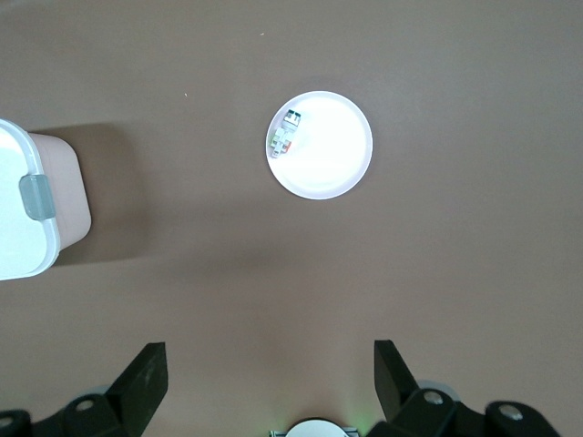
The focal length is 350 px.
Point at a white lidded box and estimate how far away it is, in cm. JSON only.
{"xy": [19, 209], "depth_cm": 50.9}
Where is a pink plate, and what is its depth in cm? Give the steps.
Location: (337, 167)
Edge pixels: (319, 91), (319, 199)
Apparent span = 199 - 91 = 108 px
True span ≈ 18.6 cm
Distance = focal length · true span / apparent span = 350 · 18.6 / 108 = 60.3 cm
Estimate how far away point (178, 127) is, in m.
0.630
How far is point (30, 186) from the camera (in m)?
0.498
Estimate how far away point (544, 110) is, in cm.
59.6
